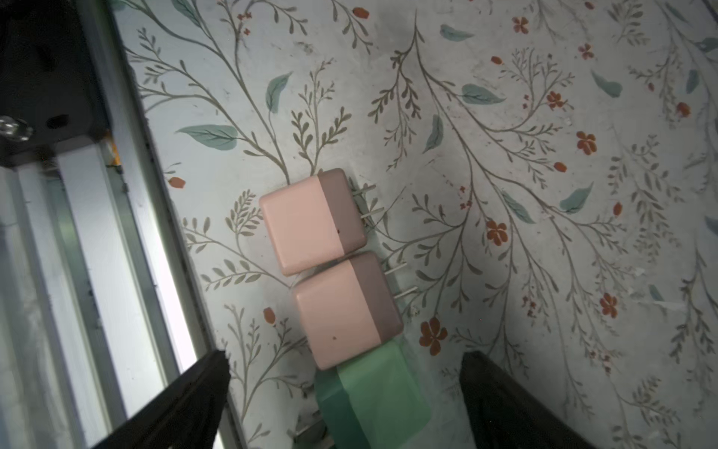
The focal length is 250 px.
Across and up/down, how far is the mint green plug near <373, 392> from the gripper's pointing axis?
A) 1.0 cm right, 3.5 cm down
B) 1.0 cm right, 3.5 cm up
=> A
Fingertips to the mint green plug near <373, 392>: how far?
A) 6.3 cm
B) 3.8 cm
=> B
